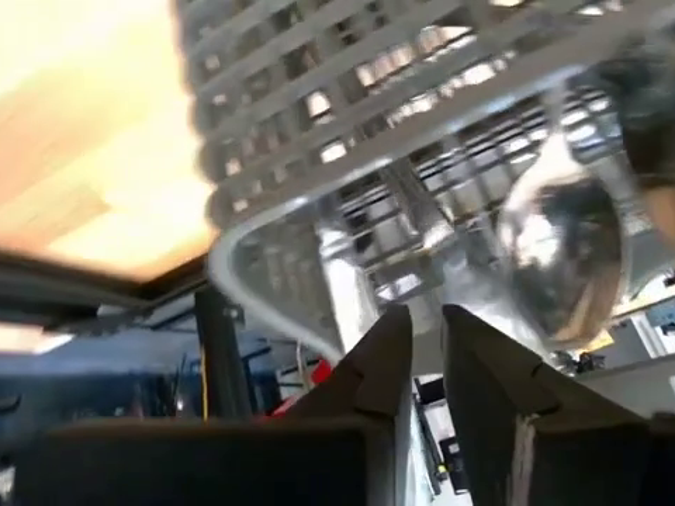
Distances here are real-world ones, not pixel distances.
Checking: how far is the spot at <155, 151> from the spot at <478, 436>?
24.9 cm
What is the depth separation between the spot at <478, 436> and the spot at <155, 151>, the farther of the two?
19.5 cm
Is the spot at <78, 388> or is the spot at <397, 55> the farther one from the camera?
the spot at <78, 388>
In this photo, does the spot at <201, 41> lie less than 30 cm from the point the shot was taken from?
yes
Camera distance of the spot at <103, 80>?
21.6 cm
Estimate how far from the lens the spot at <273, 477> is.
3.5 cm
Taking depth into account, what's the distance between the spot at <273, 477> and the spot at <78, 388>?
352.7 cm
